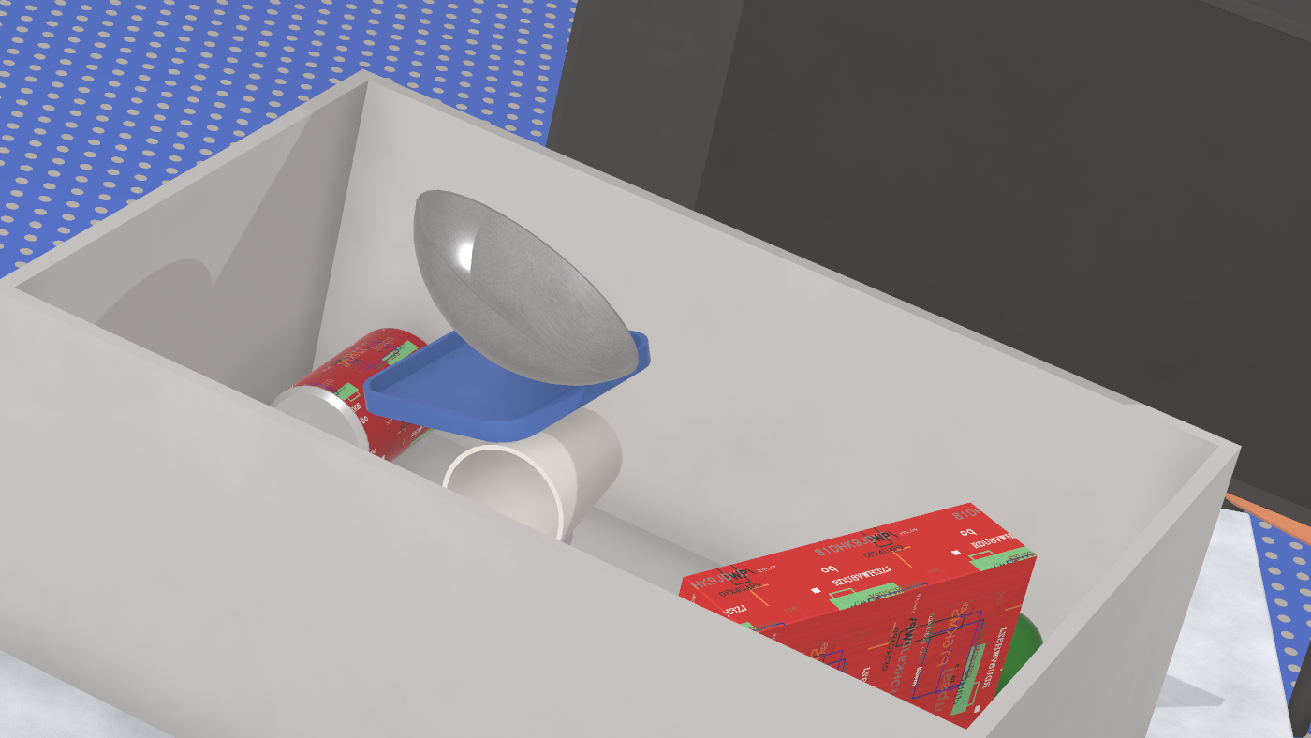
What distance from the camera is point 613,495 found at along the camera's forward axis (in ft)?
8.190

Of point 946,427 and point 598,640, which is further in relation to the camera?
point 946,427

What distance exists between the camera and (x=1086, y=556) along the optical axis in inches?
92.74

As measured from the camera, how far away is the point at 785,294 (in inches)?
93.90

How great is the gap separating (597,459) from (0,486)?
358 millimetres

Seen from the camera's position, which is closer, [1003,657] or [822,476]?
[1003,657]

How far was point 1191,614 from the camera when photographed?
8.371 feet

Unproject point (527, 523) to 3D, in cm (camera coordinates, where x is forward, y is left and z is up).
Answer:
(235.5, 7.6, -9.1)

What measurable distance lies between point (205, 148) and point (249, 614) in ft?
8.490

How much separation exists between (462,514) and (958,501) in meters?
0.429

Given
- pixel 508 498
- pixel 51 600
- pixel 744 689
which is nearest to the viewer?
pixel 744 689

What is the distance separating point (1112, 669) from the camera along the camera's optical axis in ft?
7.244

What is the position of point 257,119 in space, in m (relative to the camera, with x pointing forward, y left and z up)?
(4.781, 0.480, 0.301)

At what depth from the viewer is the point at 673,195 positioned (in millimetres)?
4240

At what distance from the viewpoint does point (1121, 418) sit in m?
2.311

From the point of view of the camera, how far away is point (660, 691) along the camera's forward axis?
6.701 feet

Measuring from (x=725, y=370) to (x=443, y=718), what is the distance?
39.3 cm
